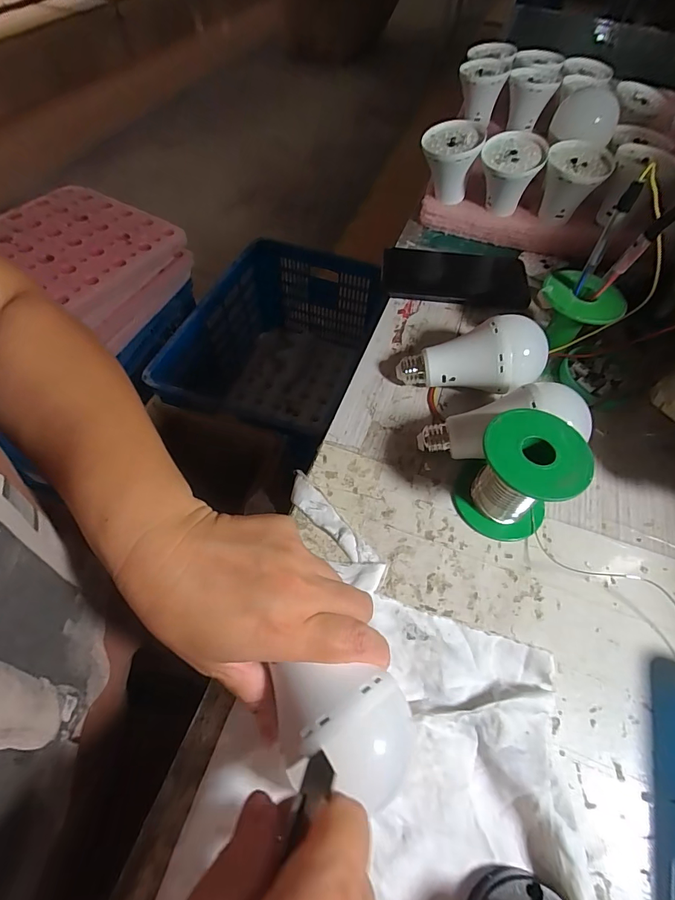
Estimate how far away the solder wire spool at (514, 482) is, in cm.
29.2
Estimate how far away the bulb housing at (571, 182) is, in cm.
45.3
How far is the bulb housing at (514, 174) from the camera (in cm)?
46.1
